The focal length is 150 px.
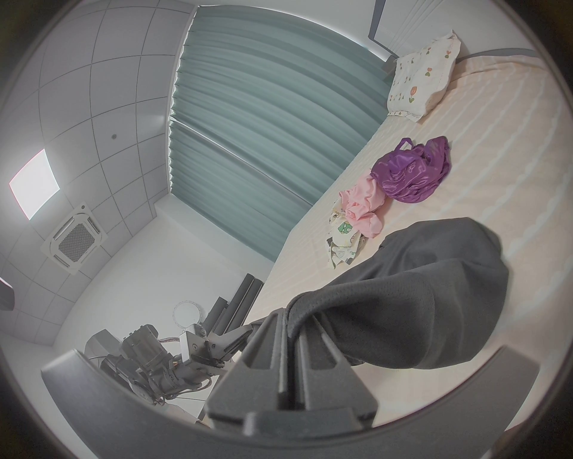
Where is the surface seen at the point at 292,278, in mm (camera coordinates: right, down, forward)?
(33, 262, 826)

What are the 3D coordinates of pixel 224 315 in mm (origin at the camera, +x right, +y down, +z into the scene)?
(-1001, 1380, 2215)

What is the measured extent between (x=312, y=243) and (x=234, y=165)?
1679 millimetres

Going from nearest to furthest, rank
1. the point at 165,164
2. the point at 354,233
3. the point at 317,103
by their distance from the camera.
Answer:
the point at 354,233 → the point at 317,103 → the point at 165,164

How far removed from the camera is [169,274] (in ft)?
7.756

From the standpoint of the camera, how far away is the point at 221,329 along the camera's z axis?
2062 millimetres

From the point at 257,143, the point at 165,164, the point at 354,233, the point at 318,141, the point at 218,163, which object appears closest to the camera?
the point at 354,233

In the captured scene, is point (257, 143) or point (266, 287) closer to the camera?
point (266, 287)

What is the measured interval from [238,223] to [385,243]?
8.839 feet

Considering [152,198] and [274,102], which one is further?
[152,198]

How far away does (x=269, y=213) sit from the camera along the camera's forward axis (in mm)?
2349

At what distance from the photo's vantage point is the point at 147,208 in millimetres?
2409

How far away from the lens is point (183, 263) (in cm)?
258.5

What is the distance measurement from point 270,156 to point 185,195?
82.70 inches

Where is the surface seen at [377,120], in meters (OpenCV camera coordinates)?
(0.851, -1.017, 1.124)

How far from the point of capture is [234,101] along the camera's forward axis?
54.31 inches

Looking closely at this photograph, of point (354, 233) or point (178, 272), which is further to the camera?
point (178, 272)

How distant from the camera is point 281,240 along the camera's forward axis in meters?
2.669

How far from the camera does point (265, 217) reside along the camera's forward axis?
2.428 metres

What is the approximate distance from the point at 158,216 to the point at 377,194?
384.8 centimetres

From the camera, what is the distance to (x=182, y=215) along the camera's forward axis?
2743 millimetres

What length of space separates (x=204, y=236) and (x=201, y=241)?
0.119m

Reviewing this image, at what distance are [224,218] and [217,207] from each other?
0.809 feet
